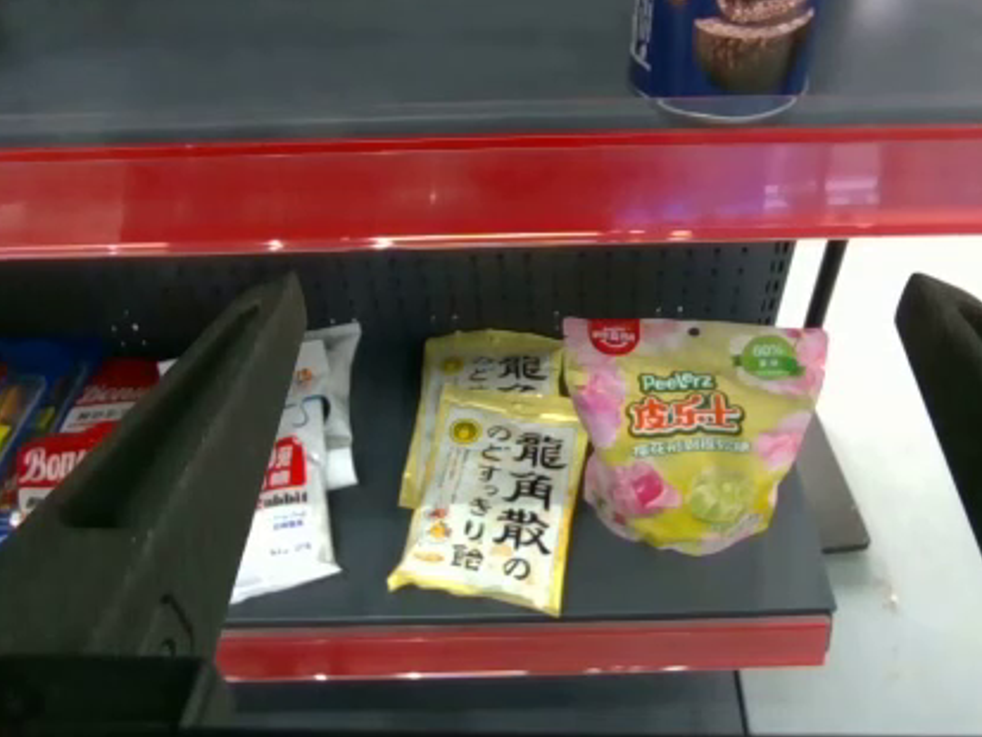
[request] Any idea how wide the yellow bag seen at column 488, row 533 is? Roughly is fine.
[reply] Around 12 centimetres across.
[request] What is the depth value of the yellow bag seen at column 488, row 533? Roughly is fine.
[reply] 62 centimetres from the camera.
